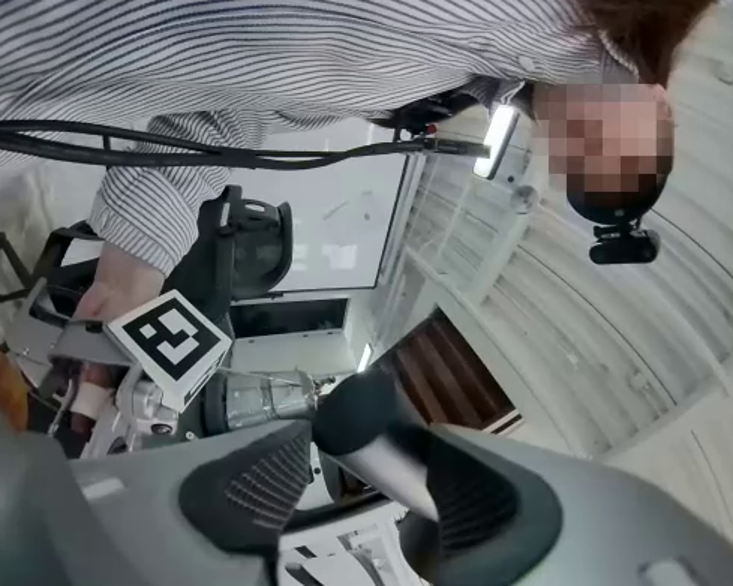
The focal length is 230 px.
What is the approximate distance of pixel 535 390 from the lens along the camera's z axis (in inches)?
50.44

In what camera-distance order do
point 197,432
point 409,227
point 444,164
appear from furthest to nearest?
point 409,227
point 444,164
point 197,432

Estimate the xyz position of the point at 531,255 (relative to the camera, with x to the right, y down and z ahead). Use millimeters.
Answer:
(1286, -315, 1547)

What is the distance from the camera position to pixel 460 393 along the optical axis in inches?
75.75

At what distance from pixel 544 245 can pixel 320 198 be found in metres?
1.60

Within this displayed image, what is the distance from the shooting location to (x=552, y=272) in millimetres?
1392

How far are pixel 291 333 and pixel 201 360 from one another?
4.17m

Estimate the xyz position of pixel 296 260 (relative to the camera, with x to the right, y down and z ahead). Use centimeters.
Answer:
(-36.5, -17.5, 115.0)

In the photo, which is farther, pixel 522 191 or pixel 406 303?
pixel 406 303

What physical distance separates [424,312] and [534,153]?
1788 mm

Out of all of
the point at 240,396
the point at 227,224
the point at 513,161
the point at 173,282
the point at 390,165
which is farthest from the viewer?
the point at 240,396

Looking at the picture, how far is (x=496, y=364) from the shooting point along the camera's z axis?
5.229 feet

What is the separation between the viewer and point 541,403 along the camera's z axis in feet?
3.99

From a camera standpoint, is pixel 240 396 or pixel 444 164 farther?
pixel 444 164

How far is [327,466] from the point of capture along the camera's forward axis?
4.718ft

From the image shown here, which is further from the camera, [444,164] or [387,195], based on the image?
[444,164]

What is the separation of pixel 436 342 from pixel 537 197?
63.74 inches

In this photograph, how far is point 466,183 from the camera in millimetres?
1962

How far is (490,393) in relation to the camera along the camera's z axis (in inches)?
66.14

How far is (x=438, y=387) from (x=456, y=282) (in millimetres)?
1092

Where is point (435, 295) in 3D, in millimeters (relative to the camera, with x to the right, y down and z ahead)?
(715, 26, 2294)

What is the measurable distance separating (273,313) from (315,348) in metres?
0.96

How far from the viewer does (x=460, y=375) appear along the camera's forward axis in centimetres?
196.6
